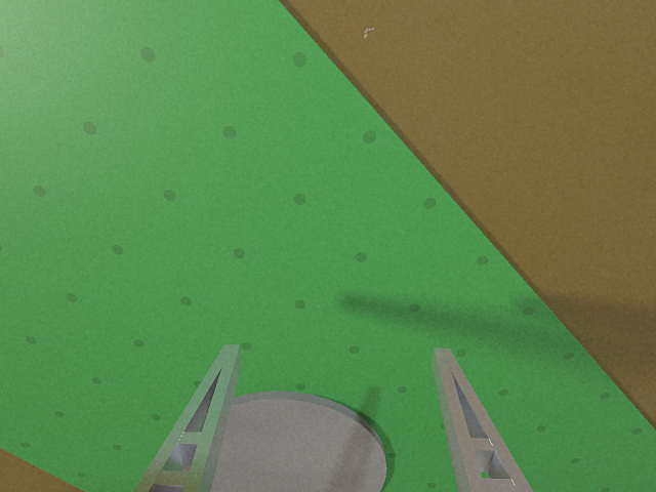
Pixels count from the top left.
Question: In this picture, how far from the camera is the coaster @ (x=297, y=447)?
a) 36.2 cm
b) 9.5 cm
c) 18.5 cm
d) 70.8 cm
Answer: c

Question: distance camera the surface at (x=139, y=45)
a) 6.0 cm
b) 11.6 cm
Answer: b

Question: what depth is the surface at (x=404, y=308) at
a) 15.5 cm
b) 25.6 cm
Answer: a

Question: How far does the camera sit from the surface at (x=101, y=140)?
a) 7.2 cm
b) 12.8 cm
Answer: b

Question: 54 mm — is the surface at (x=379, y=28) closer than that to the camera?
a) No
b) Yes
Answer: a

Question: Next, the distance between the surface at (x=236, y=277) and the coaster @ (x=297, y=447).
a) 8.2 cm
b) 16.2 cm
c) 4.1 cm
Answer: a

